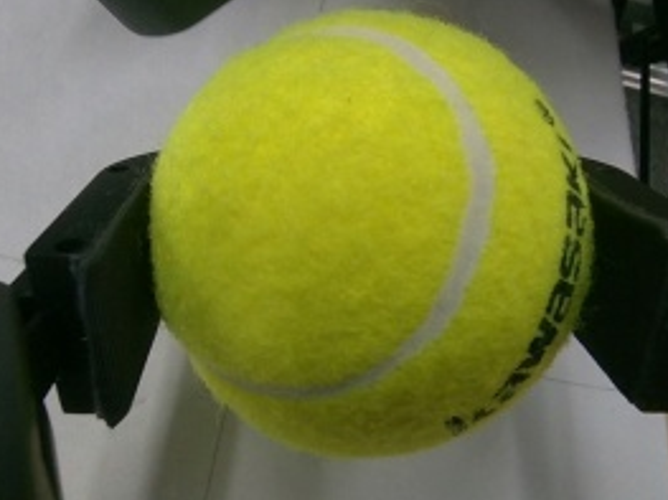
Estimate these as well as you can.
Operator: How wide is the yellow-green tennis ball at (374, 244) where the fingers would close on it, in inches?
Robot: My estimate is 2.5 in.
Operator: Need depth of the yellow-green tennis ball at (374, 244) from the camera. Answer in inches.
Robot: Estimated at 2.7 in.
